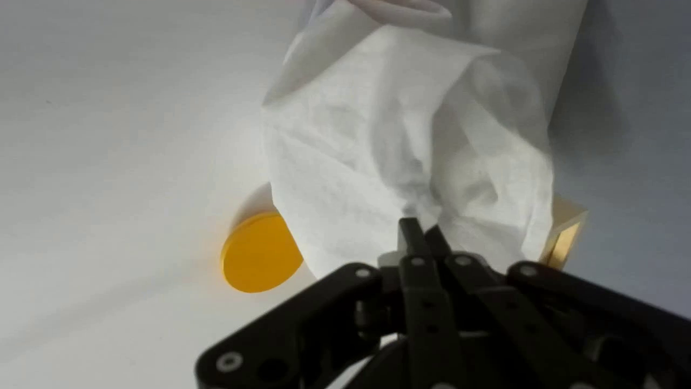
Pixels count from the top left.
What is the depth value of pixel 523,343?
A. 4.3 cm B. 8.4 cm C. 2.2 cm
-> B. 8.4 cm
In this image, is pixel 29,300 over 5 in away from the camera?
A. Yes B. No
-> A. Yes
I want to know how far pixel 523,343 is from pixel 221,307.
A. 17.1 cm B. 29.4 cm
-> B. 29.4 cm
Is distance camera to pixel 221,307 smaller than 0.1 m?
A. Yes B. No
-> B. No
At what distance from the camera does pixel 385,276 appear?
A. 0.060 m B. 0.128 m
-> B. 0.128 m
